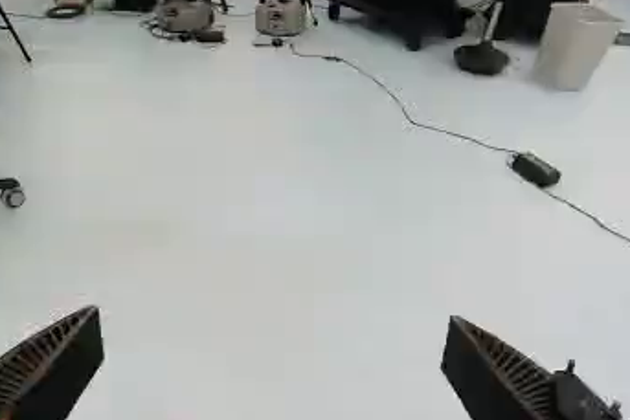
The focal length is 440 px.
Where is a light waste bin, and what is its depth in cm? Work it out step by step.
Position in the image: (579, 32)
Opposite edges: (544, 33), (600, 60)
Size in the image = sqrt((600 - 544)**2 + (60 - 33)**2) = 62 px
True size ~ 32.6 cm
Depth = focal length * true size / size in the image = 440 * 32.6 / 62 = 231.4 cm
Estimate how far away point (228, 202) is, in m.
1.62
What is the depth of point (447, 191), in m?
1.70
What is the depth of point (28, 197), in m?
1.62
